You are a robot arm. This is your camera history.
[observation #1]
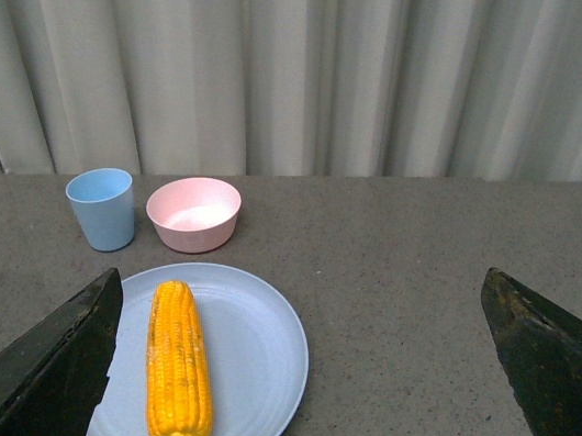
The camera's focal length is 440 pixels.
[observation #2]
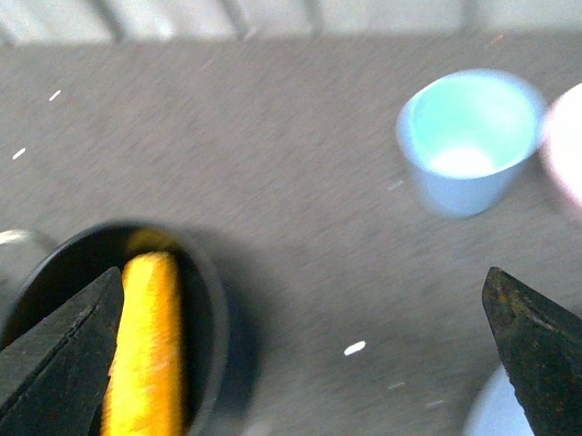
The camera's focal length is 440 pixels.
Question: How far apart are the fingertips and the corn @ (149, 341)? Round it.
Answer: roughly 23 centimetres

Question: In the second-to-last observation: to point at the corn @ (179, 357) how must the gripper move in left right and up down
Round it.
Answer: Shift 7 centimetres to the left and 23 centimetres down.

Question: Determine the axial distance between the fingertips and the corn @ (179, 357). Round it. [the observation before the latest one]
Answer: Roughly 16 centimetres ahead of the tips.

